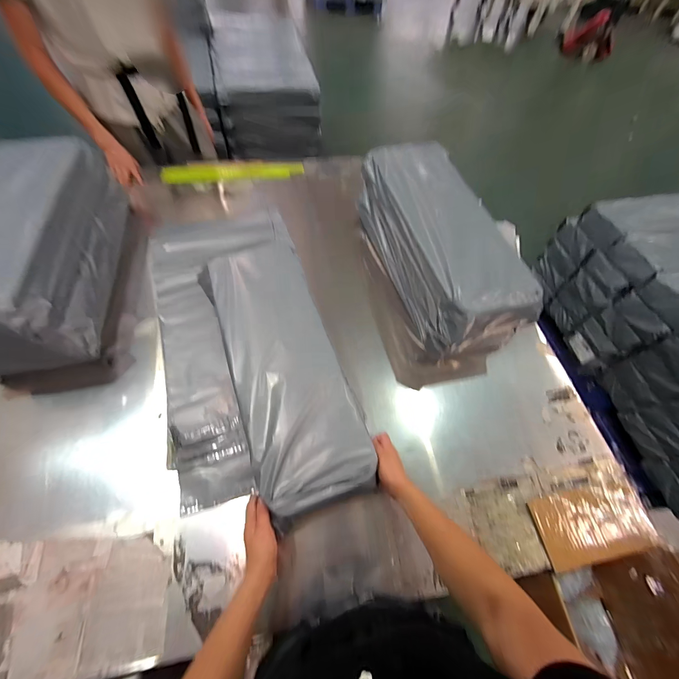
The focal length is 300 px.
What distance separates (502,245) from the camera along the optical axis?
64.9 centimetres

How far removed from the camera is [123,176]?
1.109 metres

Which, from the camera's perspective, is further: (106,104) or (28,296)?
(106,104)

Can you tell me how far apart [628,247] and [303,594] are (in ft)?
5.824

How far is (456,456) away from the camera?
63.4 centimetres

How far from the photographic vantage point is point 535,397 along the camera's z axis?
72.2 centimetres

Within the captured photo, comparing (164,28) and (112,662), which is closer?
(112,662)

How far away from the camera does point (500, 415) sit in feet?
2.278

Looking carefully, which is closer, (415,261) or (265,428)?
(265,428)

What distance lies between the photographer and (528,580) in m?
0.559

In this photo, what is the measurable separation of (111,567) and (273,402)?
38.2 cm

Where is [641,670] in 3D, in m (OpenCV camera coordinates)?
(0.677, 0.742, 0.647)

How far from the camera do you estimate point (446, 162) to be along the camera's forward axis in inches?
32.54

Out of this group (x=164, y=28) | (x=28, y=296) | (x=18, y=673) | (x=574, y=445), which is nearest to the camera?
(x=18, y=673)

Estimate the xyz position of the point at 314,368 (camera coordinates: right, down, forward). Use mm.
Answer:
(-50, 60, 607)

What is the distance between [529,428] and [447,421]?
0.674ft

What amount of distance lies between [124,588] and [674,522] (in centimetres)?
207.2

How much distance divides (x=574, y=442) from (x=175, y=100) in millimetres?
1753

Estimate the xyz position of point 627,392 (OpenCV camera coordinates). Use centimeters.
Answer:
(137.4, 25.1, 138.7)

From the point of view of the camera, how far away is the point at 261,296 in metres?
0.681

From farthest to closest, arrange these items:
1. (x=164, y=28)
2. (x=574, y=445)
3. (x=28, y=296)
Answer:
(x=164, y=28) > (x=574, y=445) > (x=28, y=296)

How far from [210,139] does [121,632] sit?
1.647m

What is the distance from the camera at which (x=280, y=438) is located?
0.523 meters
